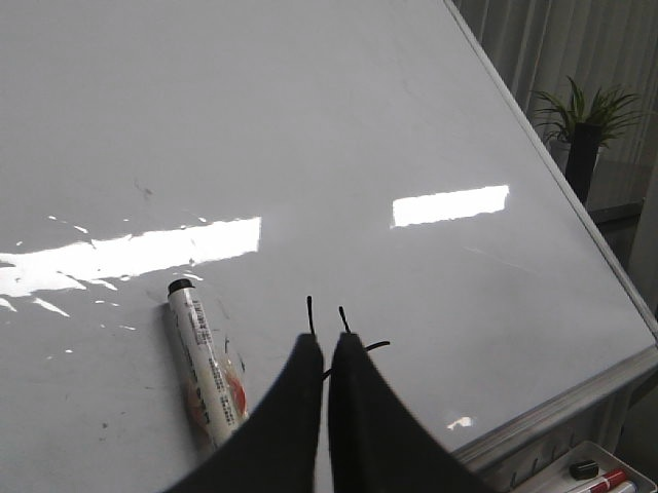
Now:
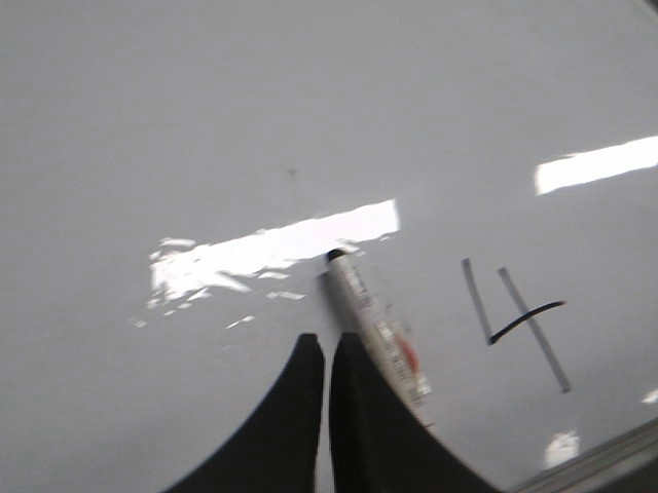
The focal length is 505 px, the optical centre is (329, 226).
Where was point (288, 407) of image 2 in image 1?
on the gripper
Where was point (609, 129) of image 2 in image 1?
[443, 187]
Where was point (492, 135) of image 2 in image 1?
[346, 179]
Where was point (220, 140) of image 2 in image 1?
[62, 149]
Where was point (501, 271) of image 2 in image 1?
[339, 309]
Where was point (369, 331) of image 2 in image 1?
[203, 368]
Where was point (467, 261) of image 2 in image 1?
[309, 298]
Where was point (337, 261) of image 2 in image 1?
[180, 293]
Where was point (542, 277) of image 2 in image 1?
[373, 319]
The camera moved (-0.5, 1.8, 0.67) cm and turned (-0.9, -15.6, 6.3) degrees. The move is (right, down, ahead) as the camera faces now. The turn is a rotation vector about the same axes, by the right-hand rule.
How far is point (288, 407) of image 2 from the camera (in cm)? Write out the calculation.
In image 1: it moves with the camera, so can't triangulate
Depth by eye: about 8.2 cm
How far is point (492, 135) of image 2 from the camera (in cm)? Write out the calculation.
In image 1: (346, 179)
Lens distortion: small
With the camera's turn undone = (346, 179) rotated by (0.9, 15.6, -6.3) degrees = (482, 159)
Parallax in y = 159 - 135 = 24 px
Pixels from centre = 159 - 226 = -67 px
Depth = (focal length * move down - pixels from centre * move ahead) / parallax = (505 * 1.8 - (-67) * 0.67) / 24 = (909 - (-44.89)) / 24 = 953.89 / 24 = 39.7 cm
